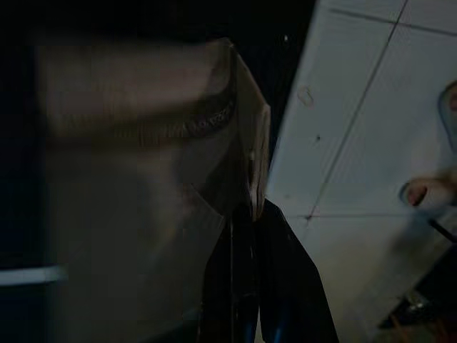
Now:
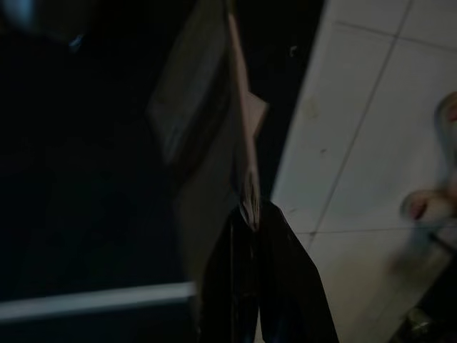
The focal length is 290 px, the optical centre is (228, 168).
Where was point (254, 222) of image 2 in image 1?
on the gripper
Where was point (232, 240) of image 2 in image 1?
on the gripper
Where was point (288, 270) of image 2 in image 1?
on the gripper
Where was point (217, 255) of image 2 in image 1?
on the gripper
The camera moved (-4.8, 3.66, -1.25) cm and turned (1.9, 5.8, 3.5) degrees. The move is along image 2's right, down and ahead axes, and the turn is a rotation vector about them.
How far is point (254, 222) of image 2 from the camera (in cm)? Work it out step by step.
Match in image 1: it moves with the camera, so can't triangulate
Depth ≈ 8.3 cm
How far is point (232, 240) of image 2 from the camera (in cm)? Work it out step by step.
Match in image 1: it moves with the camera, so can't triangulate
Depth ≈ 8.0 cm
